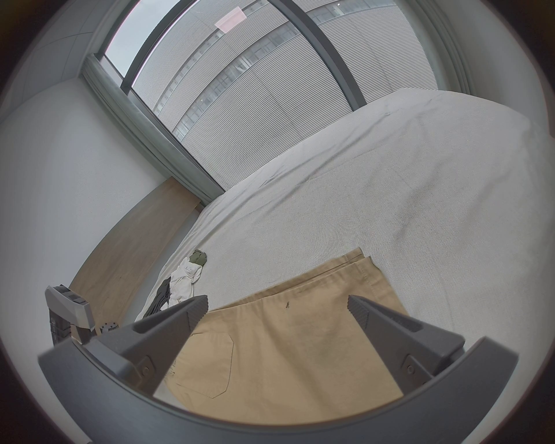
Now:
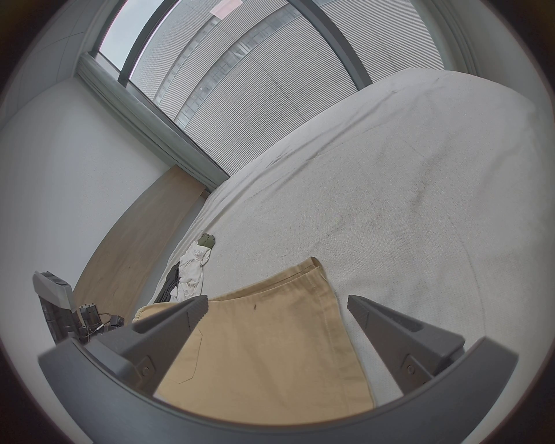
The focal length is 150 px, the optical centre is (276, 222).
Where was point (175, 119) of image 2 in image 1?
[174, 129]
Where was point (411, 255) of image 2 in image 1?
[390, 290]
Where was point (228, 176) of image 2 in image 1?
[223, 191]
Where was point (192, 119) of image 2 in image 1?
[191, 130]
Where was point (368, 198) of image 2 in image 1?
[354, 229]
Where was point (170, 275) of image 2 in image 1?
[161, 290]
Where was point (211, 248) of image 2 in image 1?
[202, 266]
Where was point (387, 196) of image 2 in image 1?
[372, 228]
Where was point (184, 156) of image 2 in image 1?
[181, 169]
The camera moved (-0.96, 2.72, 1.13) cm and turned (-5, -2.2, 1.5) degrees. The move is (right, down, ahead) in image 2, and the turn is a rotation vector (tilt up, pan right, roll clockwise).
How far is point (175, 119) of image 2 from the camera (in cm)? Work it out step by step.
In image 1: (174, 129)
Lens distortion: too large to triangulate
Depth by eye ≈ 104.6 cm
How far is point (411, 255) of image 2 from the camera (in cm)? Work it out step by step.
In image 1: (390, 290)
Lens distortion: too large to triangulate
Depth by eye ≈ 12.9 cm
